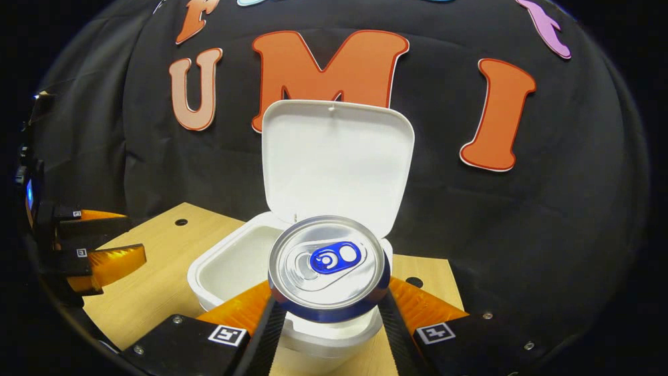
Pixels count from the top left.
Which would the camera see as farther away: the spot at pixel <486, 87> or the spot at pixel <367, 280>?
the spot at pixel <486, 87>
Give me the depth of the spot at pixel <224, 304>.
0.093 meters
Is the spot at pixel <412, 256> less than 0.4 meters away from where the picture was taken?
no
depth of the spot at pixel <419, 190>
0.489 meters
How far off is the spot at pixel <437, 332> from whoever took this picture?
0.061 meters
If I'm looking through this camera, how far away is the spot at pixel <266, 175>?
0.290 meters
